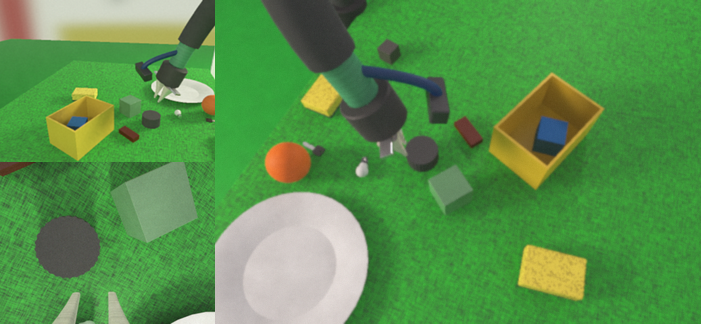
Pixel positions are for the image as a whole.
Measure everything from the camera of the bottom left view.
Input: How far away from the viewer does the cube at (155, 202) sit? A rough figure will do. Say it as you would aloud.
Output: twelve centimetres
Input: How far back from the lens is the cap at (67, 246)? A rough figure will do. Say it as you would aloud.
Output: thirteen centimetres
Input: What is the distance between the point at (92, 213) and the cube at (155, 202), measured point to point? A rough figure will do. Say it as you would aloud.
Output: seven centimetres
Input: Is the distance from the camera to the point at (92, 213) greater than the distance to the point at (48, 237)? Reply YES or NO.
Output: YES
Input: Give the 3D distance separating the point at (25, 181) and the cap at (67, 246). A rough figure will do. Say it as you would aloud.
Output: eight centimetres
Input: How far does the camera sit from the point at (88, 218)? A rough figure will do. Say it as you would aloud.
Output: sixteen centimetres
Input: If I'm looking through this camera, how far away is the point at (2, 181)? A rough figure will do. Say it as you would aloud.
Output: thirteen centimetres
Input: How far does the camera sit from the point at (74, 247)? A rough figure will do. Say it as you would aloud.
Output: thirteen centimetres
